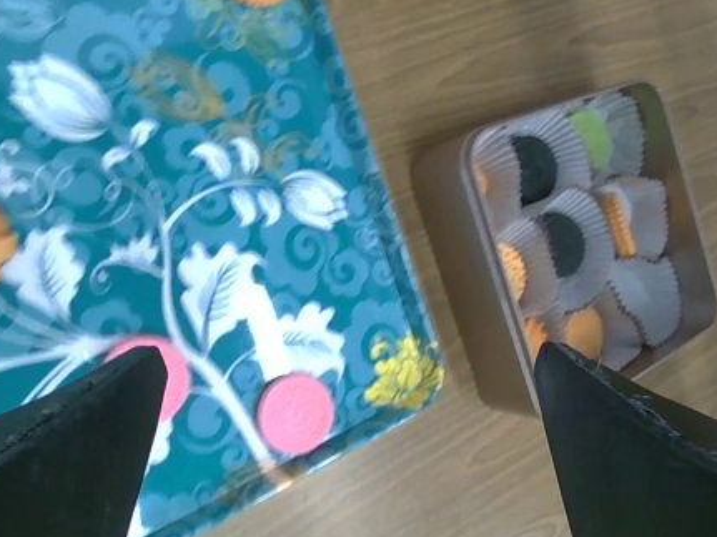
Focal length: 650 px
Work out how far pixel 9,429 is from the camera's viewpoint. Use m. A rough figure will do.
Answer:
roughly 0.09 meters
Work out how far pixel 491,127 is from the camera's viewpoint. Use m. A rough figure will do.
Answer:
roughly 0.38 meters
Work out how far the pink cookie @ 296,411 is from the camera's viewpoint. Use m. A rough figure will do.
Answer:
roughly 0.35 meters
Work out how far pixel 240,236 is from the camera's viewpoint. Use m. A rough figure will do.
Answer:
roughly 0.35 meters
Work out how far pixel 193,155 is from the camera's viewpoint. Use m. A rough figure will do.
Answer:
roughly 0.34 meters
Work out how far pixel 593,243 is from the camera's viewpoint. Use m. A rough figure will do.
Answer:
roughly 0.46 meters
